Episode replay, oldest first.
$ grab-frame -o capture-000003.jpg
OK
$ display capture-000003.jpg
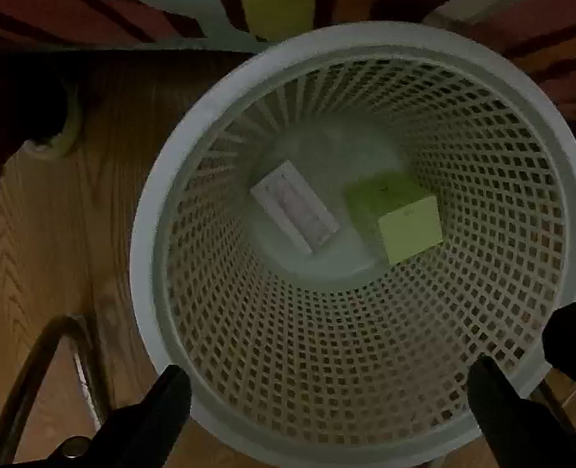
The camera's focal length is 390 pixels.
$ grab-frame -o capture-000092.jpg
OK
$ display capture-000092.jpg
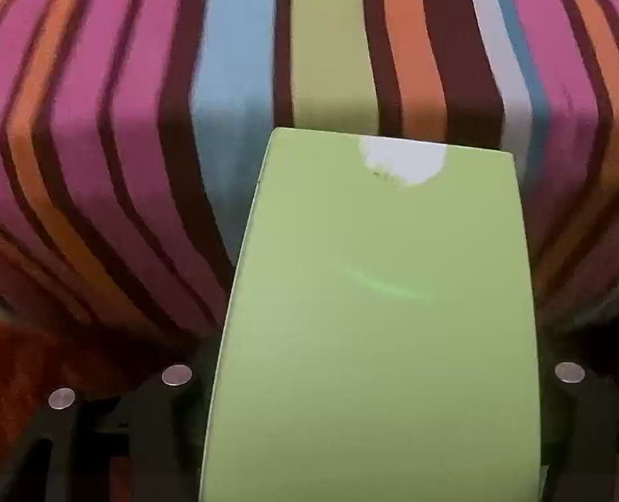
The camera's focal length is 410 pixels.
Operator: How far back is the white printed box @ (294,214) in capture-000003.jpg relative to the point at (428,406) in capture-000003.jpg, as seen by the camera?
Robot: The depth of the white printed box @ (294,214) in capture-000003.jpg exceeds that of the point at (428,406) in capture-000003.jpg by 14.5cm.
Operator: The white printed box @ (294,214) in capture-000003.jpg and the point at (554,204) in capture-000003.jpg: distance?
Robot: The 3D distance between the white printed box @ (294,214) in capture-000003.jpg and the point at (554,204) in capture-000003.jpg comes to 24.2cm.
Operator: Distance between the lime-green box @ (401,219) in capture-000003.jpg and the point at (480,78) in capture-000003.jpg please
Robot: The distance from the lime-green box @ (401,219) in capture-000003.jpg to the point at (480,78) in capture-000003.jpg is 17.0cm.
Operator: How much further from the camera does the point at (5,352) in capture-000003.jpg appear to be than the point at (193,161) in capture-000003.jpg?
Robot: Along the optical axis, the point at (5,352) in capture-000003.jpg lies beyond the point at (193,161) in capture-000003.jpg by 25.9cm.
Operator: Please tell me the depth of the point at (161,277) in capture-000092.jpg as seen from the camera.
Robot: The distance from the camera to the point at (161,277) in capture-000092.jpg comes out to 21.4cm.
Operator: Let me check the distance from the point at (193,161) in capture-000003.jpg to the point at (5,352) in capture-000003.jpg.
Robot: Measured point to point, the point at (193,161) in capture-000003.jpg and the point at (5,352) in capture-000003.jpg are 47.5cm apart.
